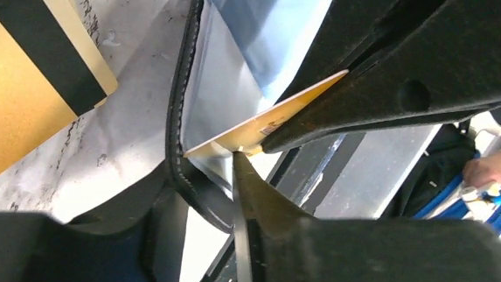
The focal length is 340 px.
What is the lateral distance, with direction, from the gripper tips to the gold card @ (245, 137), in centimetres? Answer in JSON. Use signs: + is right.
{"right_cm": 1.4}
